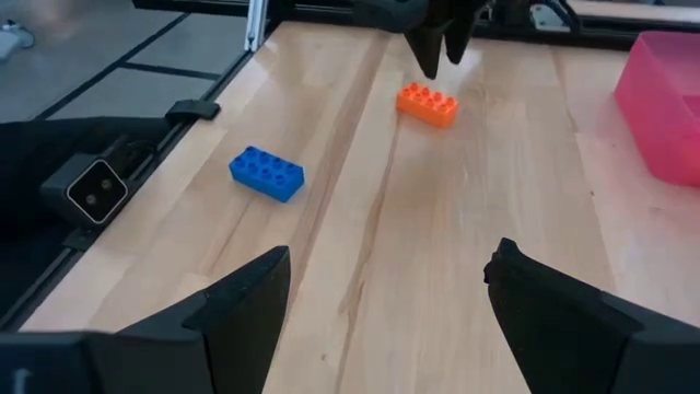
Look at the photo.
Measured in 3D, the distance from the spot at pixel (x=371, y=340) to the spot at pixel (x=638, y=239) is 23.2 cm.
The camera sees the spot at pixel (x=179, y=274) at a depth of 27.0 cm.
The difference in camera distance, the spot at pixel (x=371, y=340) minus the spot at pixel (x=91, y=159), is -5.0 cm.
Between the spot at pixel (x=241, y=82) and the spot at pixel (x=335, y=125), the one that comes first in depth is the spot at pixel (x=335, y=125).
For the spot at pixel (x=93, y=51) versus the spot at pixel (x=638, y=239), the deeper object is the spot at pixel (x=93, y=51).
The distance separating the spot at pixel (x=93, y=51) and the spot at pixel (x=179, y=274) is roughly 277.2 cm.
